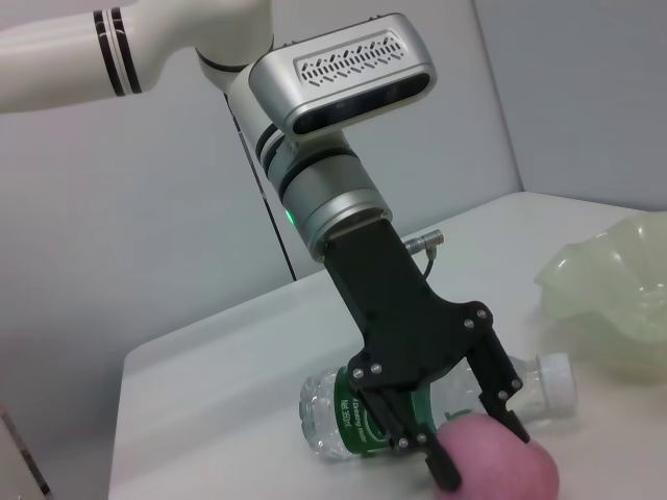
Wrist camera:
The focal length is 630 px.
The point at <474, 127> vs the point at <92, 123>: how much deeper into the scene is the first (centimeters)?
approximately 13.9 cm
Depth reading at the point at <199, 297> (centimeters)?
approximately 86.8 cm
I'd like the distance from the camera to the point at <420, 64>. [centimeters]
approximately 32.9 cm
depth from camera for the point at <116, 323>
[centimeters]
approximately 83.6 cm
